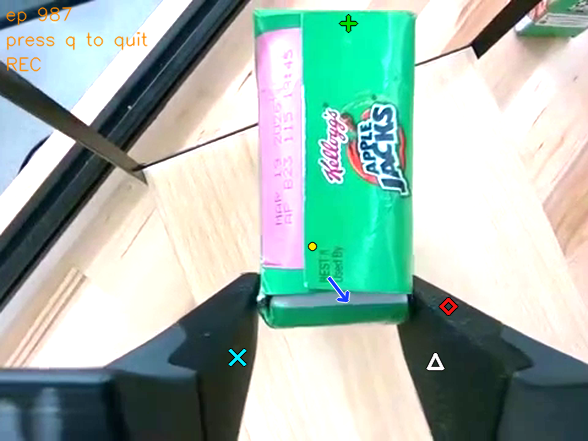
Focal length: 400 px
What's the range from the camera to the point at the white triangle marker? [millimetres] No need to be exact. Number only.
82

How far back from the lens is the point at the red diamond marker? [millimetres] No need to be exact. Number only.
83

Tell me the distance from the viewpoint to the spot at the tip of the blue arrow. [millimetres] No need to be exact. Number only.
87

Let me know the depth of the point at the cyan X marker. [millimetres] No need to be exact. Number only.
77

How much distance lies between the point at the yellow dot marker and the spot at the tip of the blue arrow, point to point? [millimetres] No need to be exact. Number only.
14

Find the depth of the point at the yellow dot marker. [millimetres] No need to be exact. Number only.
84

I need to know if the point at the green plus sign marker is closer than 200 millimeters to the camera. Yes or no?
Yes

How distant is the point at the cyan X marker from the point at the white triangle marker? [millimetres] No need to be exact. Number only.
41

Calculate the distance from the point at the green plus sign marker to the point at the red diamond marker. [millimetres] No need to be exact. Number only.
64

